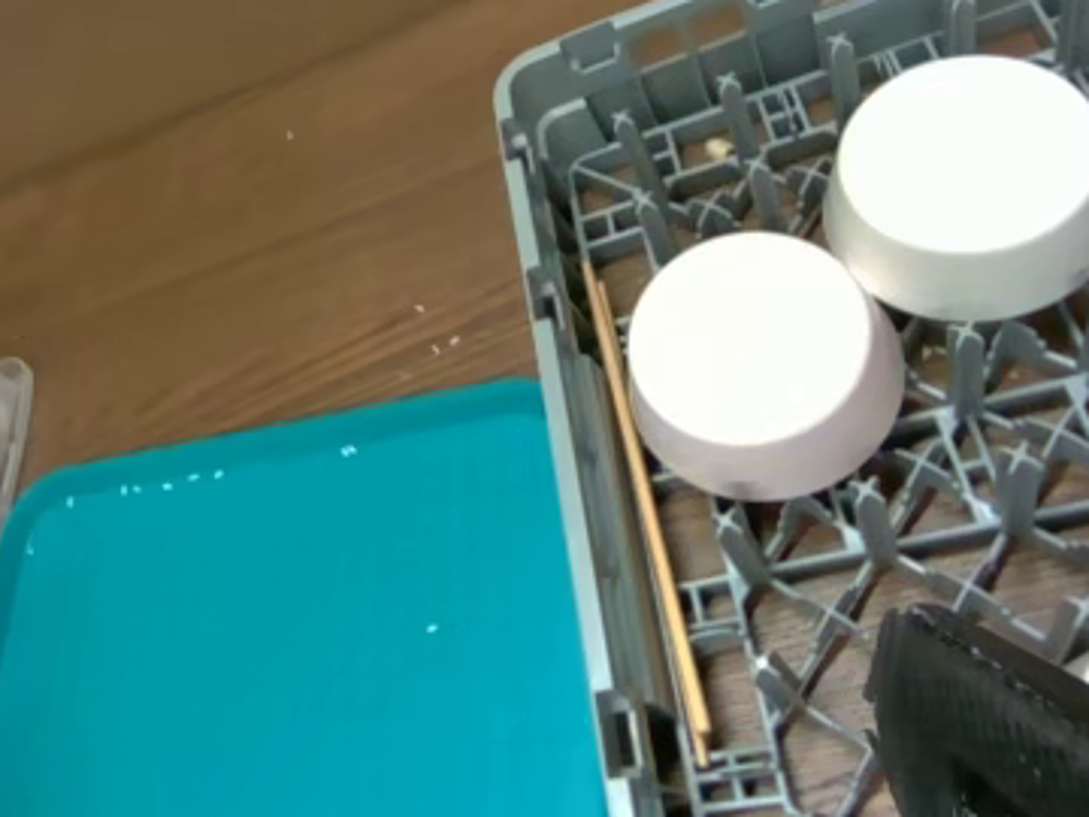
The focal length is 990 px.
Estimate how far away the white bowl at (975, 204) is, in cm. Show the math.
Physical size ≈ 11.3 cm
Edges: (936, 61), (1000, 319)
Size in the image = √((1000 − 936)² + (319 − 61)²) = 266 px
Depth = focal length × physical size ÷ size in the image = 990 × 11.3 ÷ 266 = 42.1 cm
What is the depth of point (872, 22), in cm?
50.1
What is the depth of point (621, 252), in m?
0.556
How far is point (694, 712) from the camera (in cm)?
41.1
